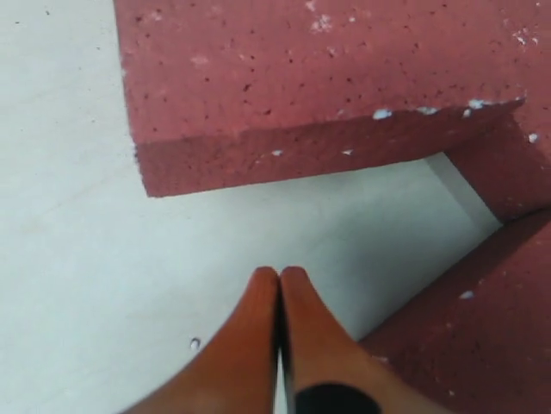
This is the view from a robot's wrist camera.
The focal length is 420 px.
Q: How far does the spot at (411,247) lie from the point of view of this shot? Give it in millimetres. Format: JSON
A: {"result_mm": 211}
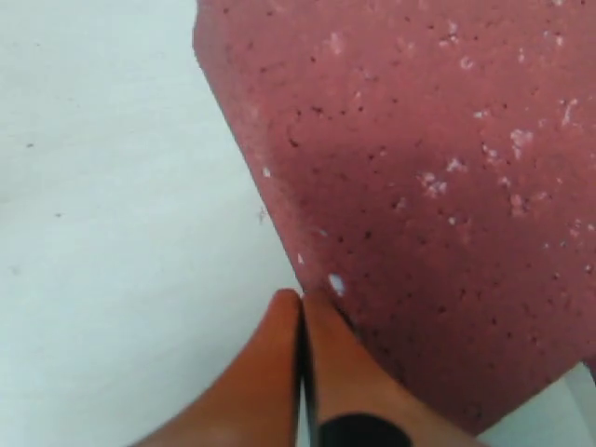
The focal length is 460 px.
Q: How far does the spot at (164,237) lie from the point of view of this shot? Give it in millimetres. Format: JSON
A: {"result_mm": 187}
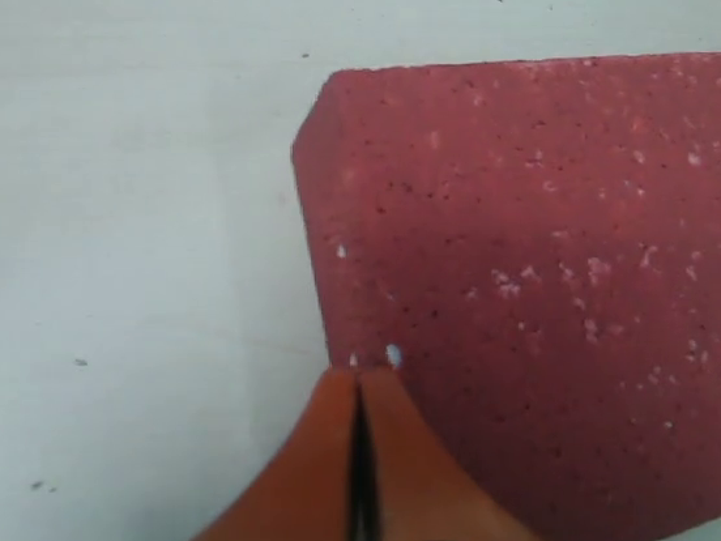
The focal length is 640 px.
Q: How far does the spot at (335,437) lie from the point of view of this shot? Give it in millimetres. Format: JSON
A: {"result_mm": 91}
